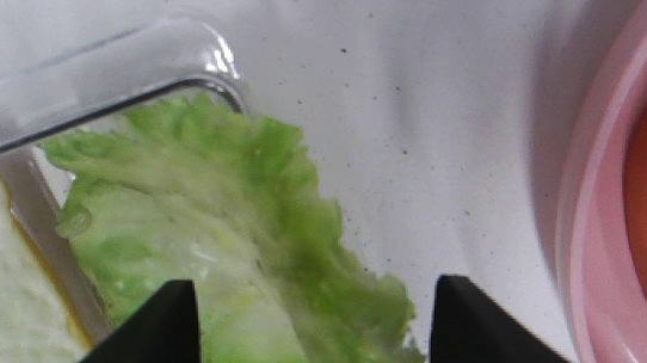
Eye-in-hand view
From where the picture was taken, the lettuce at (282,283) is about 11.6 cm away.
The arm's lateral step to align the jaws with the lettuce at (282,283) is 0.6 cm to the left.
